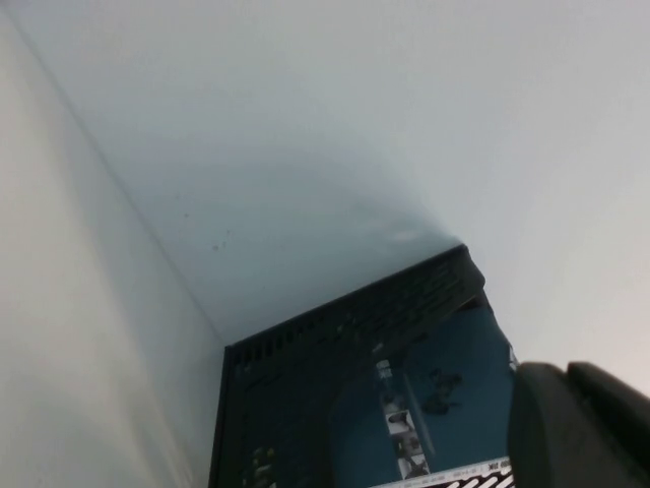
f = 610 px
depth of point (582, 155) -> Approximately 0.584 m
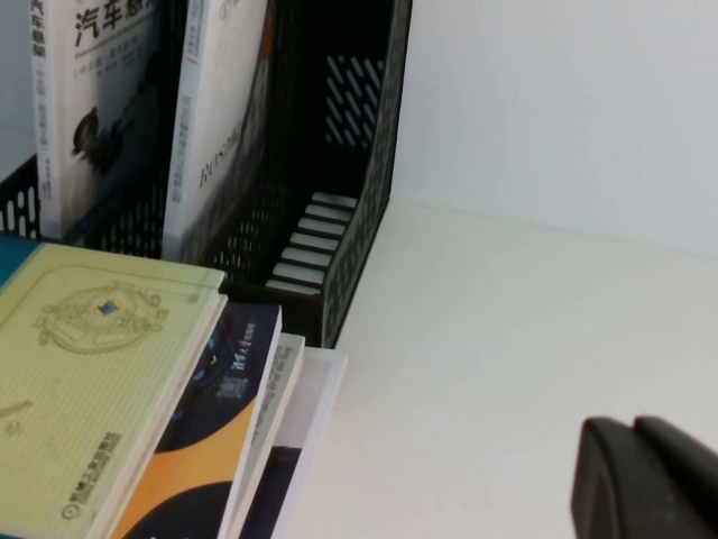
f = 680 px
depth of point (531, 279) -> Approximately 0.596 m
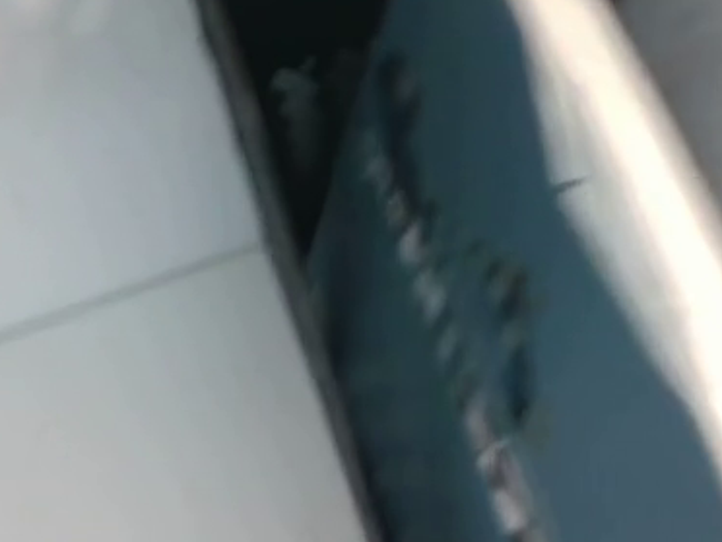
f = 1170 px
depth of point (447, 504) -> Approximately 0.409 m
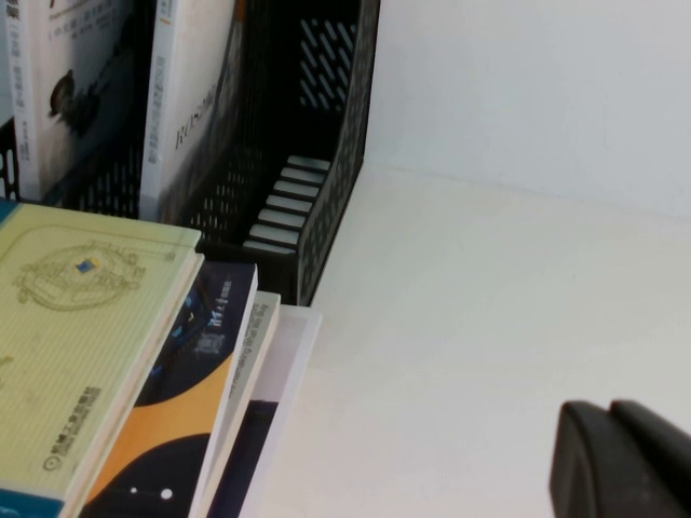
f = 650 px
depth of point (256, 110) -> Approximately 0.598 m
